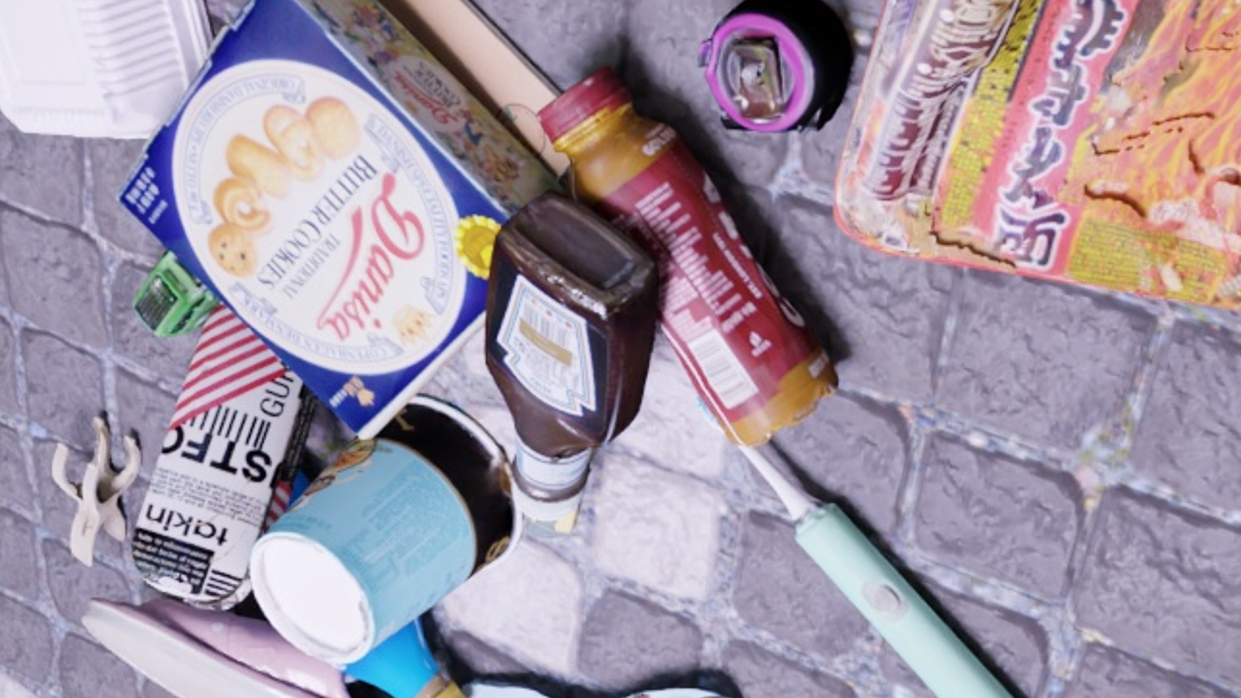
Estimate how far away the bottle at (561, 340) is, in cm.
81.2
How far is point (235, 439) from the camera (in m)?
0.907
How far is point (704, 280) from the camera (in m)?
0.751
